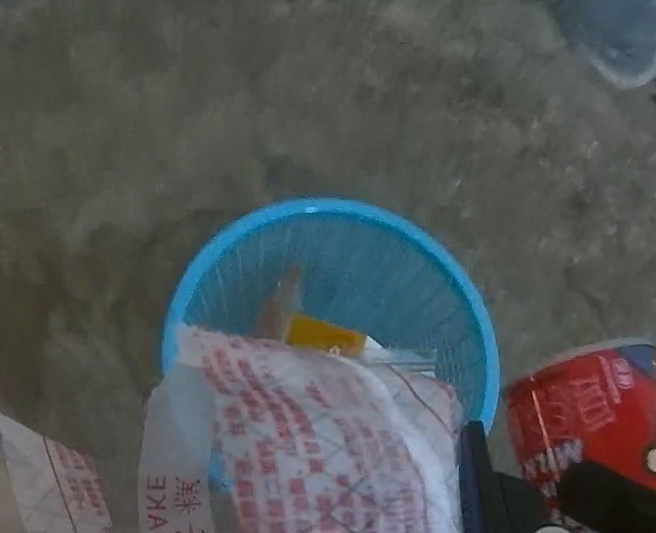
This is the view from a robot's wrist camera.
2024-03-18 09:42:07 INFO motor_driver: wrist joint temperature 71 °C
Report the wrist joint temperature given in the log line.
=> 71 °C
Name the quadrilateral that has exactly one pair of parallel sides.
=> A trapezoid (trapezium in British English).
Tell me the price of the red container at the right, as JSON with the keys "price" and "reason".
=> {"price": null, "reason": "The photo doesn't show what it cost, so I can't tell."}
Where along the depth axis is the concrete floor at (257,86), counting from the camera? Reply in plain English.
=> From the viewpoint of this photo, the concrete floor at (257,86) is 72.8 centimeters away.
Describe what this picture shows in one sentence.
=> A blue basket holding a few items stands on a grey floor, with a white wrapper printed in red in front of it and a red container to the right.
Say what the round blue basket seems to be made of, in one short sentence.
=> It seems to be made of plastic.
